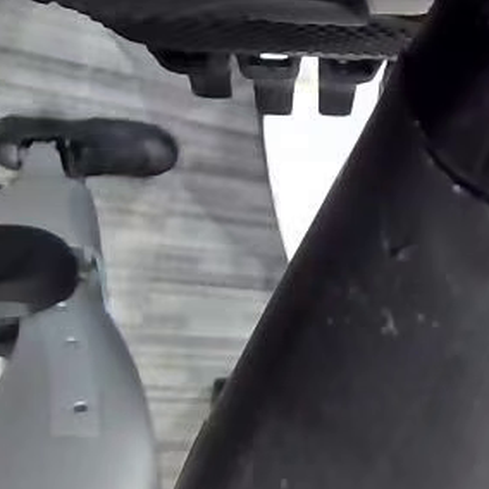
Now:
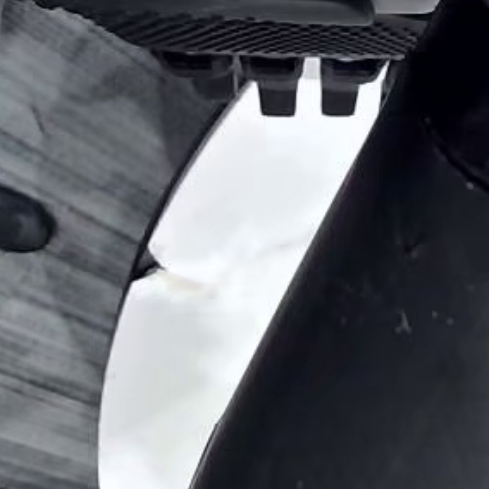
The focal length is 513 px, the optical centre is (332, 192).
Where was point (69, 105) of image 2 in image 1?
hidden
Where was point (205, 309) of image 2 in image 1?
hidden
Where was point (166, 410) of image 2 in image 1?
hidden
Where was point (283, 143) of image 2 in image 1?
out of view
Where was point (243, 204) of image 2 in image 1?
out of view
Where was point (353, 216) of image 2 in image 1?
on the gripper
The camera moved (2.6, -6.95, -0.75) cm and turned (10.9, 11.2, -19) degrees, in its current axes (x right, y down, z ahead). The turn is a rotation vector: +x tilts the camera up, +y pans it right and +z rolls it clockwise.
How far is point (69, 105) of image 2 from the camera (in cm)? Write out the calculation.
Same point in image 1: hidden, so can't triangulate
Depth: about 59.7 cm
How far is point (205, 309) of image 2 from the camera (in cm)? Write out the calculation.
Same point in image 1: hidden, so can't triangulate
Depth: about 30.2 cm
